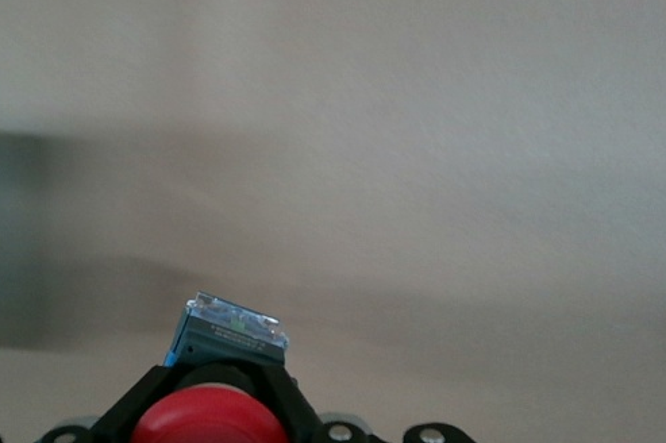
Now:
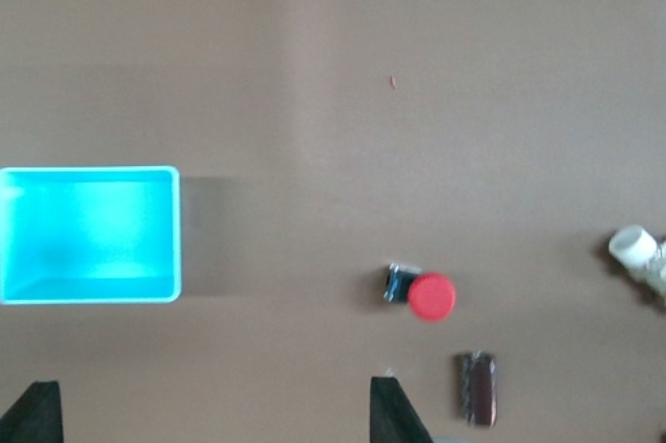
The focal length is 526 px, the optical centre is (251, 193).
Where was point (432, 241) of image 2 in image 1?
[434, 289]
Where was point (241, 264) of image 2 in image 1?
[73, 297]
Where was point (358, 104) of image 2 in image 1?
[322, 13]
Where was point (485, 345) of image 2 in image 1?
out of view
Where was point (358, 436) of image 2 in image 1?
out of view
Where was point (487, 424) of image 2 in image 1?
out of view
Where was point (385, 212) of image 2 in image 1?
[351, 229]
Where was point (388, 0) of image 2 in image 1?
out of view
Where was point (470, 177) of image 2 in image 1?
[524, 177]
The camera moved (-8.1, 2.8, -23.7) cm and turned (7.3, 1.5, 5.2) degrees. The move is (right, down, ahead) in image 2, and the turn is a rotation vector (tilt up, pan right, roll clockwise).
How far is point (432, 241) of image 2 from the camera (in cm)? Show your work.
Same point in image 1: (434, 289)
Lens distortion: small
Without the rotation = (434, 289) rotated by (-7.3, -1.5, -5.2) degrees = (435, 342)
Shift in y = 342 − 241 = 101 px
Pixels from centre = 342 − 193 = 149 px
Depth = (focal length × move down − pixels from centre × move ahead) ÷ shift = (526 × 2.8 − 149 × (-23.7)) ÷ 101 = (1472.8 − (-3531.3)) ÷ 101 = 5004.1 ÷ 101 = 49.5 cm
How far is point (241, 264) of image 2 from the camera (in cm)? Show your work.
Same point in image 1: (73, 297)
Lens distortion: small
Without the rotation = (73, 297) rotated by (-7.3, -1.5, -5.2) degrees = (64, 387)
Shift in x = 64 − 241 = -177 px
Pixels from centre = 64 − 251 = -187 px
Depth = (focal length × move right − pixels from centre × move ahead) ÷ shift = (526 × (-8.1) − (-187) × (-23.7)) ÷ (-177) = (-4260.6 − 4431.9) ÷ (-177) = -8692.5 ÷ (-177) = 49.1 cm
